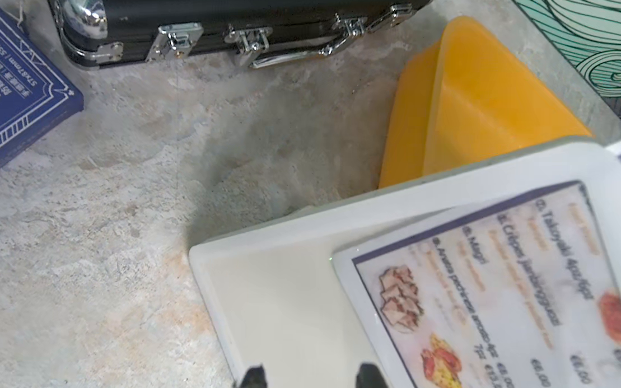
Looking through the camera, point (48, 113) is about 19.7 cm away.
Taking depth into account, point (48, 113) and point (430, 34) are 37.6 cm apart.
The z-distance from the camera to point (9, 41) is 19.1 cm.
